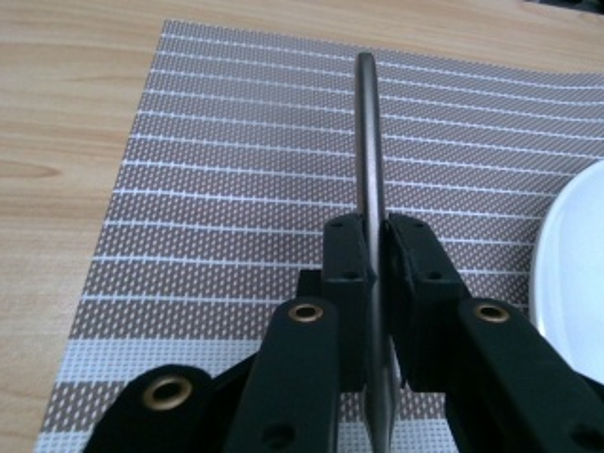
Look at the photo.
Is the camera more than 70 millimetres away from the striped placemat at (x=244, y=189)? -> yes
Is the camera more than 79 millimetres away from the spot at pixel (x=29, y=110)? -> yes
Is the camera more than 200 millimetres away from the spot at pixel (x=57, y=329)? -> no
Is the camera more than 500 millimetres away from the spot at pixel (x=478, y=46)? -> no
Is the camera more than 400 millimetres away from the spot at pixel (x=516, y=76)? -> no
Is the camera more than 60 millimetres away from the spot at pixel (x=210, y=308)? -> yes
